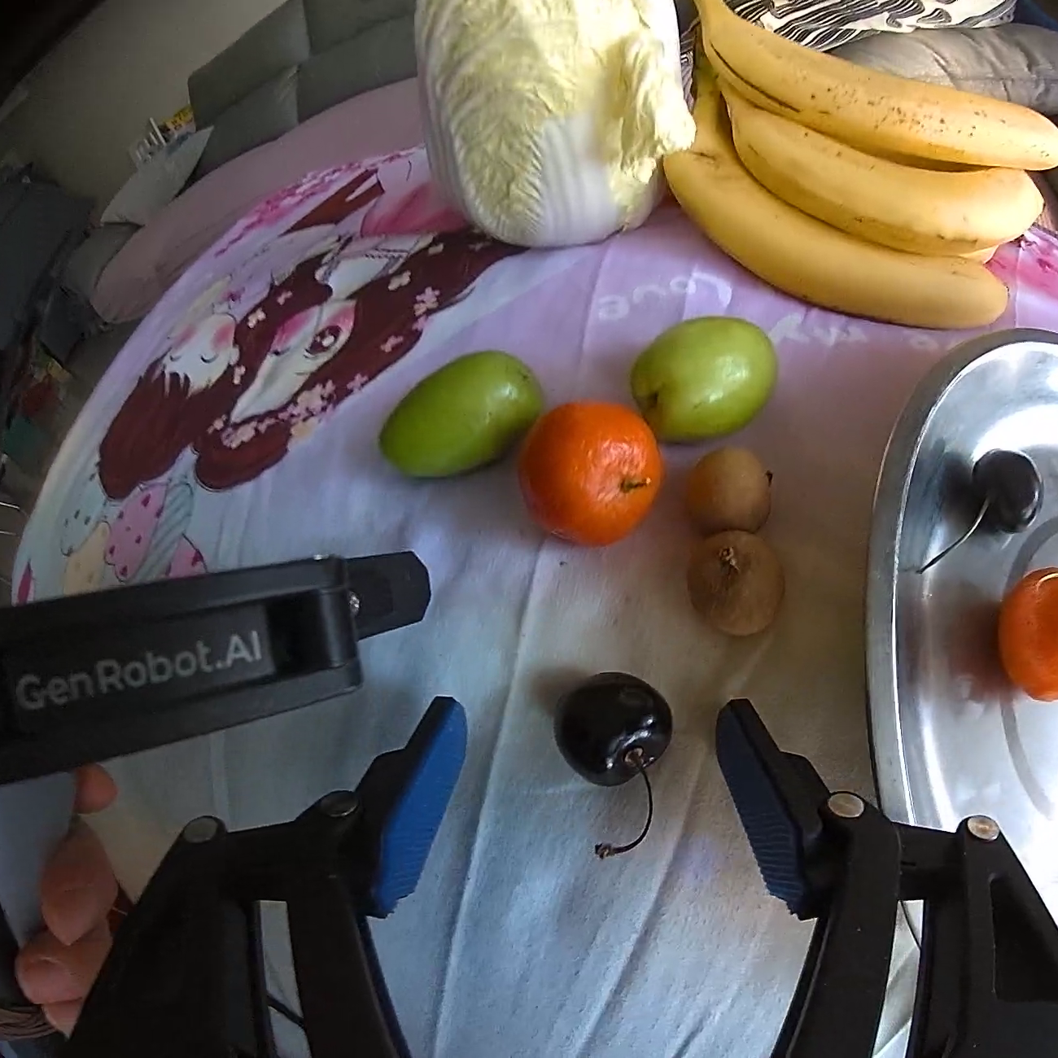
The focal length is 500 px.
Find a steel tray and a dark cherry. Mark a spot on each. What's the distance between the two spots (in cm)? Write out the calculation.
Steel tray: pixel (945, 732), depth ~ 10.6 cm
Dark cherry: pixel (614, 726), depth ~ 10.9 cm
Difference across the image ~ 9.2 cm
Depth difference = 10.9 - 10.6 = 0.3 cm
Straight-line distance = sqrt(difference across the image**2 + depth difference**2) = sqrt(9.2**2 + 0.3**2) = 9.2 cm
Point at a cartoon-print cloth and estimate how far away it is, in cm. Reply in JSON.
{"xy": [251, 365], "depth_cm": 21.9}
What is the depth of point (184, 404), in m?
0.221
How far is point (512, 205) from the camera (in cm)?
16.5
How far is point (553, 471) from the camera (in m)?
0.123
